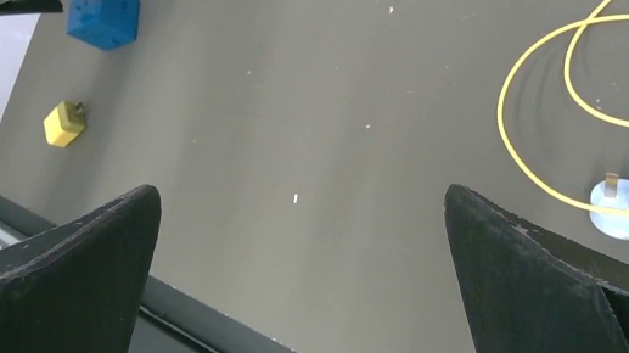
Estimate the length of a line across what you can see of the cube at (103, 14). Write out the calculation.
Physical size ≈ 8.1 cm
Endpoints: (72, 0), (136, 29)
Size in the image = √((136 - 72)² + (29 - 0)²) = 70 px
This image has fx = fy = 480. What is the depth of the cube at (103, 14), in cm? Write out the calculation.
Depth = focal length × physical size / size in the image = 480 × 8.1 / 70 = 55.5 cm
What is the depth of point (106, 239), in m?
0.109
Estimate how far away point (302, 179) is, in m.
0.423
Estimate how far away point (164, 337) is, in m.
0.452
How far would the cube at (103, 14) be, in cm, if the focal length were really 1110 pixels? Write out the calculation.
Depth = focal length × physical size / size in the image = 1110 × 8.1 / 70 = 128.4 cm
